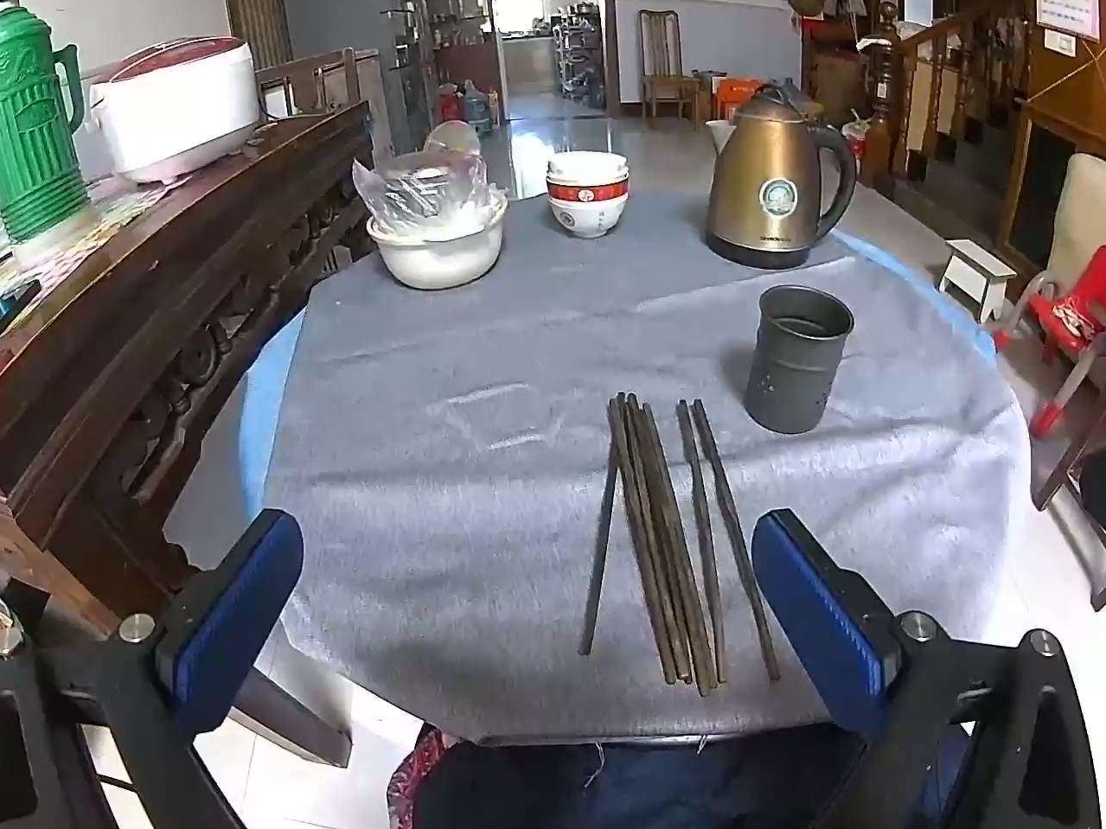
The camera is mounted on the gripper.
### Suppose a robot drags the gold kettle a little to the right. Relative to the image, is that toward the centre or away from the centre?
Away from the centre.

### If the image were rotated by two quarter turns, would the dark wooden sideboard at (x=94, y=449) sit on the left or right?
Right.

### Suppose the photo is turned upside down. Does the cup end up nearer the bottom than the gold kettle?
No.

### With two side-by-side cameras at this spot, which would have the bigger pixel offset between views: the handle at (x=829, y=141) or the cup?
The cup.

### Rebuilding this photo as paper cutout layers, should the cup be placed in front of the handle?
Yes.

